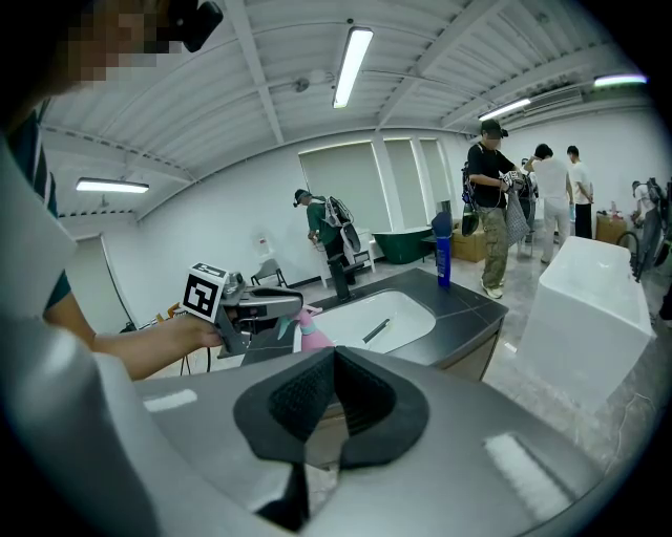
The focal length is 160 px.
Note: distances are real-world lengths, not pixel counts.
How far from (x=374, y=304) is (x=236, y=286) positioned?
52.7 cm

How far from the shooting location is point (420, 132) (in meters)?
2.943

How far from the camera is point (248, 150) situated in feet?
7.815

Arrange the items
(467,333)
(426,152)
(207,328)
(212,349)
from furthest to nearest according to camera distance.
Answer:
(426,152) > (212,349) > (467,333) > (207,328)

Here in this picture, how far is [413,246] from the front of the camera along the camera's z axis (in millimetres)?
2901

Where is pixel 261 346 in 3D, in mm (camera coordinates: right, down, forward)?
(-255, 276, 499)

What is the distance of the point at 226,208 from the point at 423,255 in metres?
4.179

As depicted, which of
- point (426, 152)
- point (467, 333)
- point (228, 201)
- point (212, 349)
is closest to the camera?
point (467, 333)

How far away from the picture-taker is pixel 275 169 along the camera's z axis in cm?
274.6

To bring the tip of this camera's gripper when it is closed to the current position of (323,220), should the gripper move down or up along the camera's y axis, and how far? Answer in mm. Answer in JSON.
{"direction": "up", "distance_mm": 740}

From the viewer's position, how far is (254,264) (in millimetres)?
3129

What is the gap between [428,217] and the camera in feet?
11.856

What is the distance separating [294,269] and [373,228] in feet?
6.422

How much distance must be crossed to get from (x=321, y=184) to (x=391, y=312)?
313.2cm

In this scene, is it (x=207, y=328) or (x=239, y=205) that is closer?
(x=207, y=328)

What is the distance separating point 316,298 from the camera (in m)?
2.668

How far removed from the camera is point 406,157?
315.7 centimetres

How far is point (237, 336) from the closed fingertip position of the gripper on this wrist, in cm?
21.8

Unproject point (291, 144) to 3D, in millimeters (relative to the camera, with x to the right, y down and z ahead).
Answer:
(-864, -2515, 2661)

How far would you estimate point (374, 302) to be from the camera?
641 millimetres

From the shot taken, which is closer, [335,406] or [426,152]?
[335,406]

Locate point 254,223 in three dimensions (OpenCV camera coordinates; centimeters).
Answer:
(-159.9, -89.9, 293.3)

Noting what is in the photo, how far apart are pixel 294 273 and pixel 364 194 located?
2.283m

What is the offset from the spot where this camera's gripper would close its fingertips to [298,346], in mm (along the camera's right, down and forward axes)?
(-107, 199, 368)

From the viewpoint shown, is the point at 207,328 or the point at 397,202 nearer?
the point at 207,328

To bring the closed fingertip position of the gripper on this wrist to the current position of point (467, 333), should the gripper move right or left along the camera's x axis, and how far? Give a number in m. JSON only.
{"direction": "right", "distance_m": 0.348}

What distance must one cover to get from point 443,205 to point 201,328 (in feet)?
16.994
